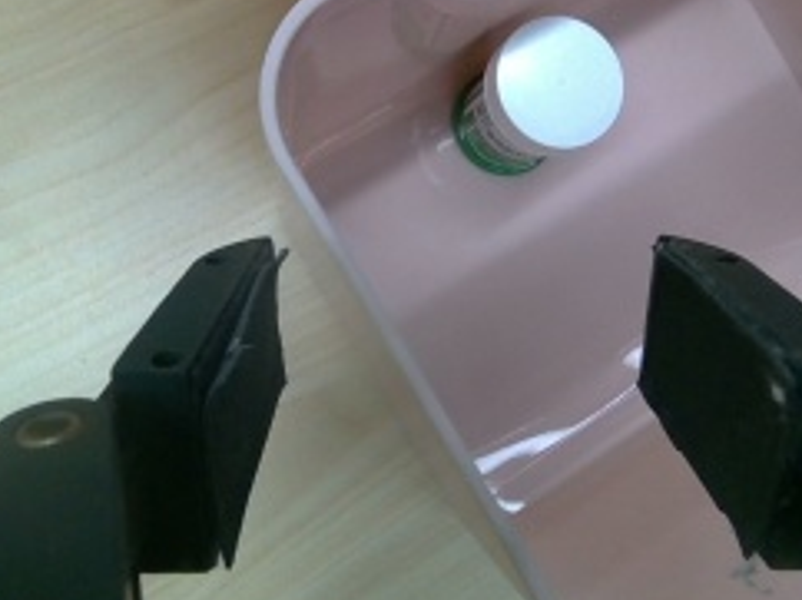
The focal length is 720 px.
From the viewpoint of this photo, the small bottle near (x=538, y=107) is 21.0 cm away.
Width-wise, the small bottle near (x=538, y=107) comes in at 3.7 cm.
